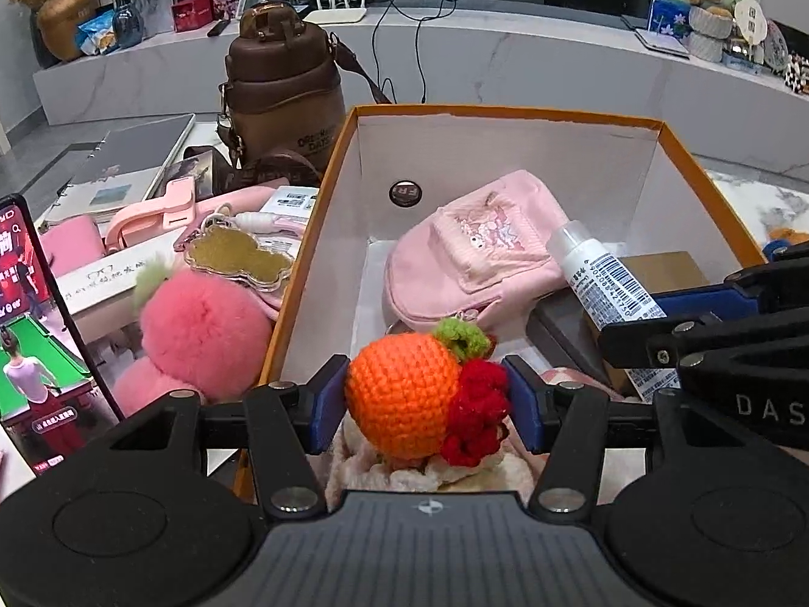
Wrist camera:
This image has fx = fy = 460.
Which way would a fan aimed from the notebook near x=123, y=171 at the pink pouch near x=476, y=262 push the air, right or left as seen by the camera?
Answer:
Right
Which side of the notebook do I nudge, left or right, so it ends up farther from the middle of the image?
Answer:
Right
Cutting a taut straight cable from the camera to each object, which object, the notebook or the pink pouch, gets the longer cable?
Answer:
The notebook
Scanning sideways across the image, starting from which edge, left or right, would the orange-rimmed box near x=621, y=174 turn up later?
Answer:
Left
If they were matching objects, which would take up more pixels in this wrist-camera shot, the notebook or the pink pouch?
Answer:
The pink pouch
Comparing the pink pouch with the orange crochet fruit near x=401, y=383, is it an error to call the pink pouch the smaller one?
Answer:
Yes
